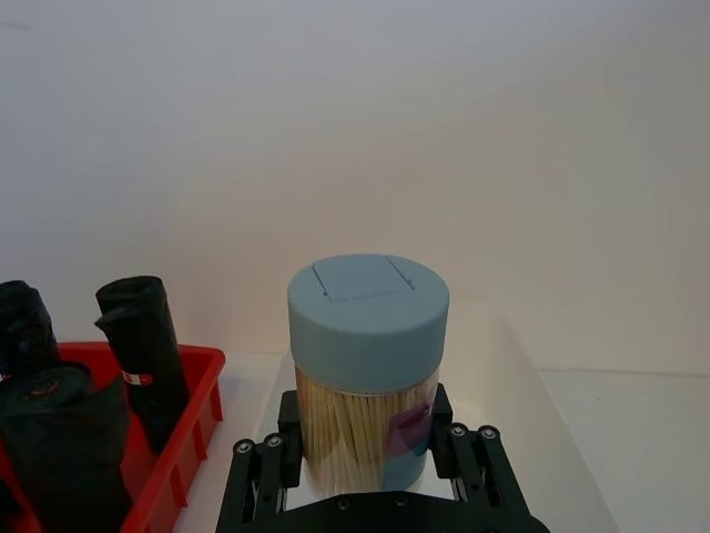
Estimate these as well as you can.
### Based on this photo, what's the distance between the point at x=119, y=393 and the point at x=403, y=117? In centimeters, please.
~31.9cm

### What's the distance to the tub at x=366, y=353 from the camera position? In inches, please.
4.3in.

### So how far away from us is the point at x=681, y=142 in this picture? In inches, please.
Estimated at 15.5in.

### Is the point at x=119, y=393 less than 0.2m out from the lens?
nope

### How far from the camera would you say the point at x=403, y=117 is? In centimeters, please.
40.4cm from the camera.

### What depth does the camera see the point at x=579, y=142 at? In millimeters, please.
Depth: 400mm.

